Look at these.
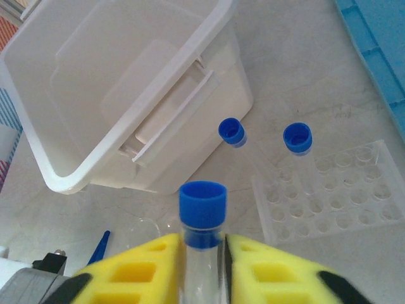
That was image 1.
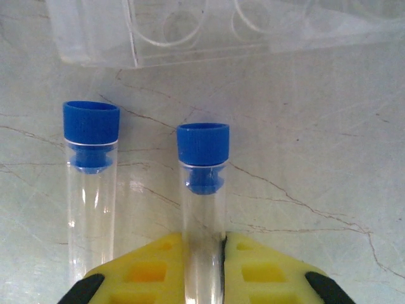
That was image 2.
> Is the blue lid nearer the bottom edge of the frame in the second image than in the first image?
no
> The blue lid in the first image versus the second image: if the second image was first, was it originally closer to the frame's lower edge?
no
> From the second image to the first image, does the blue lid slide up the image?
no
